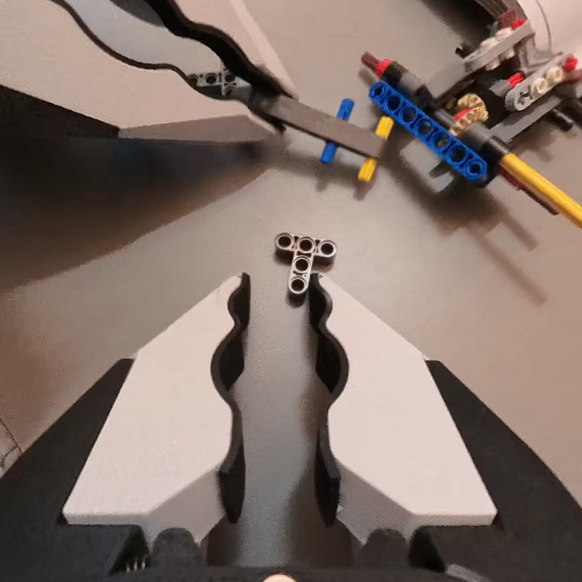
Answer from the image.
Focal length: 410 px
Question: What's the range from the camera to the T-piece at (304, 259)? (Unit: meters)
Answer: 0.156 m

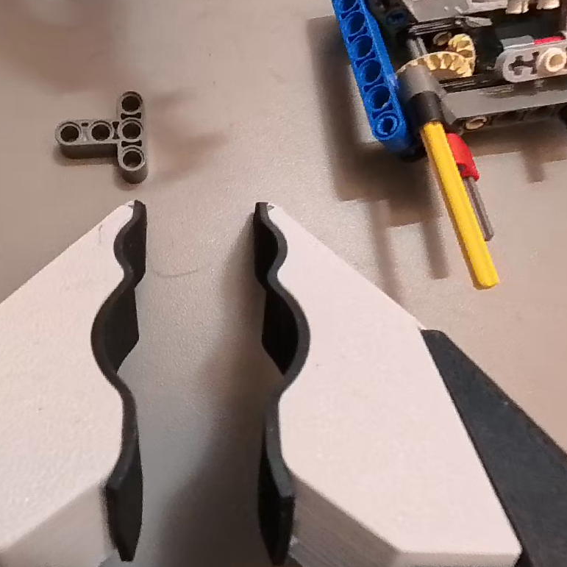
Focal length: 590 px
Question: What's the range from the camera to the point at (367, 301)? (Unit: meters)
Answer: 0.102 m

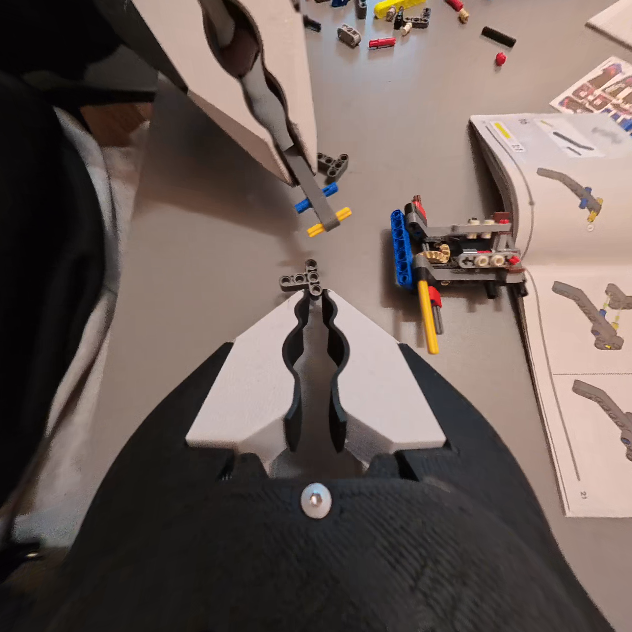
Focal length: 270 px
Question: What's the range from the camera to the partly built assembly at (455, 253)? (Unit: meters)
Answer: 0.161 m

